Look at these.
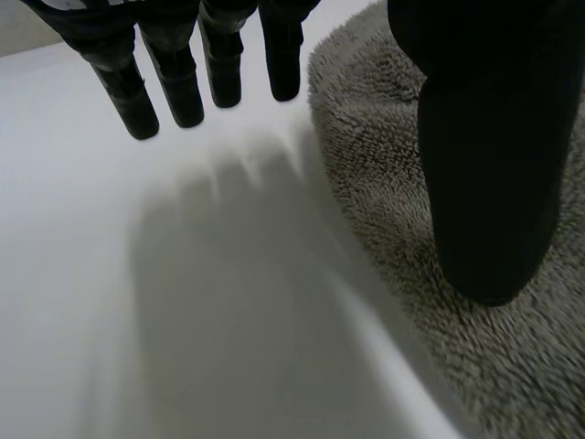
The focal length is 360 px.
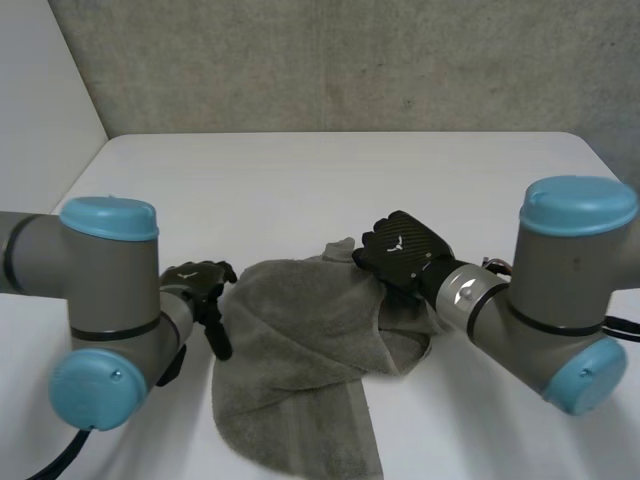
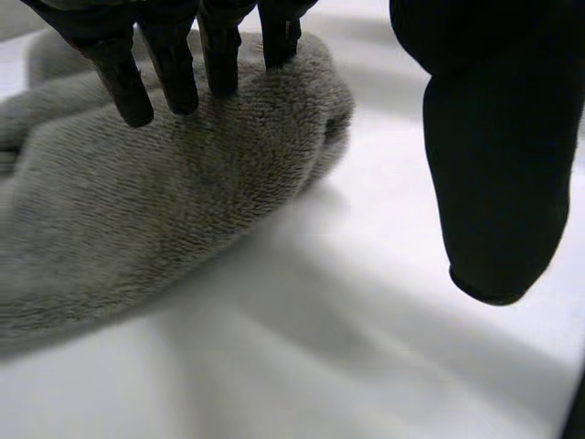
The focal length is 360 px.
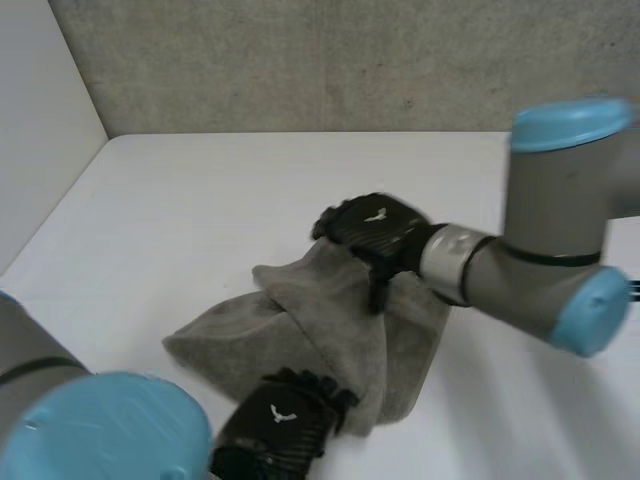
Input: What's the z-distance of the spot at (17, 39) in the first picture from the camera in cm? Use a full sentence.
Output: The spot at (17, 39) in the first picture lies at roughly 55.1 cm from the camera.
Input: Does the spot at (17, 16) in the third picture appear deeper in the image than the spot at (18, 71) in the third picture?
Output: yep
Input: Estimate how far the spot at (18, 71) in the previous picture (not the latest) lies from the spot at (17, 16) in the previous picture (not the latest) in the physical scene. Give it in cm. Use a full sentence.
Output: As the crow flies, the spot at (17, 16) in the previous picture (not the latest) to the spot at (18, 71) in the previous picture (not the latest) is 19.6 cm.
